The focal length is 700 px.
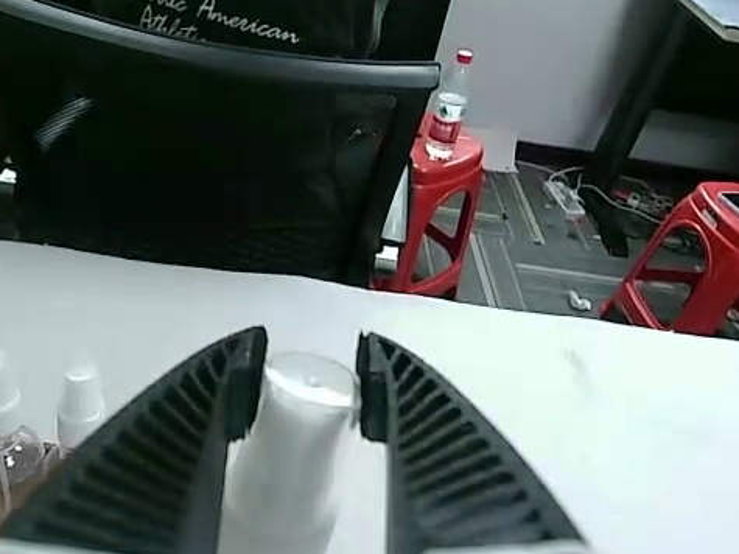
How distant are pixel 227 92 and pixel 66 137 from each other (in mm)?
206

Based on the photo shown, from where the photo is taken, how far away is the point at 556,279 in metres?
1.860

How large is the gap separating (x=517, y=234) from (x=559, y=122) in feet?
1.815

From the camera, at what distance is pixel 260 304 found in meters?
0.597

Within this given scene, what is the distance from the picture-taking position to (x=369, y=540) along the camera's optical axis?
0.455 metres

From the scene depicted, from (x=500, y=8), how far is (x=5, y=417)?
204.3 cm

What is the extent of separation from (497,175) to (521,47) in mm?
393

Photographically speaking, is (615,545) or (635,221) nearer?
(615,545)

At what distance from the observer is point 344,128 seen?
0.702 m

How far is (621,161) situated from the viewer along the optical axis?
2.184 metres

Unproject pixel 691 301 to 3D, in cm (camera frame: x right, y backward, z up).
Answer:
(68.7, -154.1, -5.1)

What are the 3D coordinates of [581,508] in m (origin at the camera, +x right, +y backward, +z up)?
(0.149, -0.508, -0.163)

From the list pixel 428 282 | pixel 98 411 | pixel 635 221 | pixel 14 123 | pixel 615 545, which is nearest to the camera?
pixel 98 411

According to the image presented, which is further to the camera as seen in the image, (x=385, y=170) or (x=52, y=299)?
(x=385, y=170)

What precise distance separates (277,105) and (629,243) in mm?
1619

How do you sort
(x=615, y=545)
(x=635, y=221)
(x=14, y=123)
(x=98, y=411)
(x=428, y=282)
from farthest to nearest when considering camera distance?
(x=635, y=221), (x=428, y=282), (x=14, y=123), (x=615, y=545), (x=98, y=411)

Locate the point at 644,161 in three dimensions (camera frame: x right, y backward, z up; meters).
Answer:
(0.888, -2.310, 0.375)

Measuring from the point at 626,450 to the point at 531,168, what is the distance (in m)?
1.844

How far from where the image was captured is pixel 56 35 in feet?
1.917

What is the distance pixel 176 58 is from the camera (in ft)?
1.895

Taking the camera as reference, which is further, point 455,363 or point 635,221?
point 635,221

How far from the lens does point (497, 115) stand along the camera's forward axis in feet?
7.611

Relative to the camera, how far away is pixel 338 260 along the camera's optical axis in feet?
2.829
